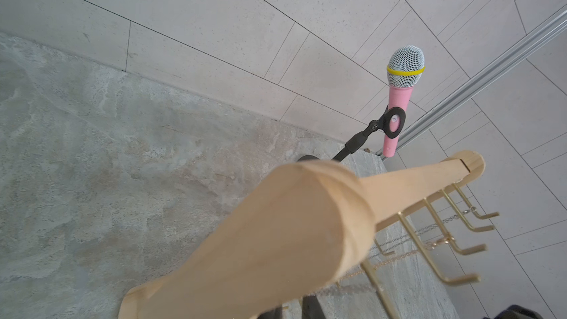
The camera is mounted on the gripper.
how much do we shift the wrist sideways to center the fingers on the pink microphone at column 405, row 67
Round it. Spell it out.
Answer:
Right: sixteen centimetres.
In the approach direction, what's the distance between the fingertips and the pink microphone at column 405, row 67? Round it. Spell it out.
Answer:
Twenty-nine centimetres.
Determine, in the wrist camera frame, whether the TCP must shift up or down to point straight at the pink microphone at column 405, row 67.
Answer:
Up.
